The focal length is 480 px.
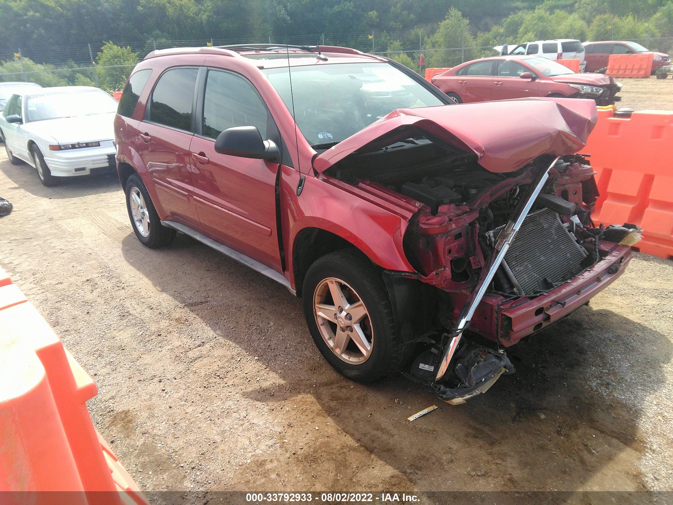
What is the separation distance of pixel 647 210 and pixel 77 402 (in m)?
5.01

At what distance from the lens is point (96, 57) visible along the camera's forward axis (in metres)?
26.3

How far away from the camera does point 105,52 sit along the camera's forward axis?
81.6 ft

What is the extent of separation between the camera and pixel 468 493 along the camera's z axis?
2.33 metres

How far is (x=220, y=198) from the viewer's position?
3967 mm

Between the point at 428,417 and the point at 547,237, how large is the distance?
1.47 m

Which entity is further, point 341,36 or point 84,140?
point 341,36

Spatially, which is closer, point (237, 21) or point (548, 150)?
point (548, 150)

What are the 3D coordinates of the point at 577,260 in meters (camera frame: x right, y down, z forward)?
(1.68, 0.06, 3.35)

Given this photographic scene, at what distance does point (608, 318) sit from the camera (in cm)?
372

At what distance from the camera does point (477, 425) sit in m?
2.76

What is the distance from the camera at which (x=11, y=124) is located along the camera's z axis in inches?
395

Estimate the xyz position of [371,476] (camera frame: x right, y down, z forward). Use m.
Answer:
(0.18, 1.14, 2.46)

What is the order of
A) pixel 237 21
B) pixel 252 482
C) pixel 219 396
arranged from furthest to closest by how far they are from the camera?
1. pixel 237 21
2. pixel 219 396
3. pixel 252 482

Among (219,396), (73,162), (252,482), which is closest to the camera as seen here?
(252,482)

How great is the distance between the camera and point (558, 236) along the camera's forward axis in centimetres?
336

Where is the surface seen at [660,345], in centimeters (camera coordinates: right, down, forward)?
(227, 65, 336)

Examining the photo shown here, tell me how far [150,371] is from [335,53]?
125 inches

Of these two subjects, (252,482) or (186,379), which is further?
(186,379)

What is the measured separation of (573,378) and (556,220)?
42.6 inches

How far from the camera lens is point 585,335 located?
353 cm

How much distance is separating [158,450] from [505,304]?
6.94 ft

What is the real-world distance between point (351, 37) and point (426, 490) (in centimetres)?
3929
